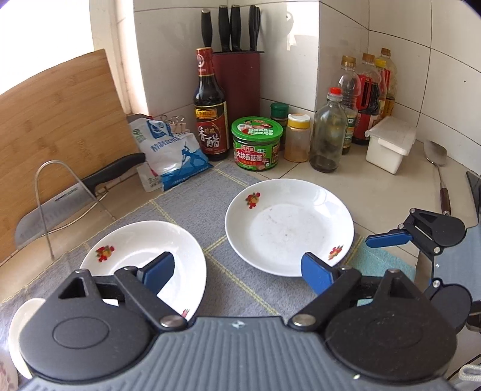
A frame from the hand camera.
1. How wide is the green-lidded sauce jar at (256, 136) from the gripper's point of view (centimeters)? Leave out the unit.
9.1
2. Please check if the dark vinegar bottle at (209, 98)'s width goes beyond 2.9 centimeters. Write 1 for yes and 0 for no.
1
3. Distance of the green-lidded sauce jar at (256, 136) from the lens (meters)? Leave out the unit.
0.406
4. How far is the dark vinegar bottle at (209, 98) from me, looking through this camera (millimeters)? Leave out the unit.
407
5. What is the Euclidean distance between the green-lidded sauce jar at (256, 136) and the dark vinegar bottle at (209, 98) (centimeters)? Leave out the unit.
12.1
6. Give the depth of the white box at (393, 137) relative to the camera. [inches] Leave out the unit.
16.4
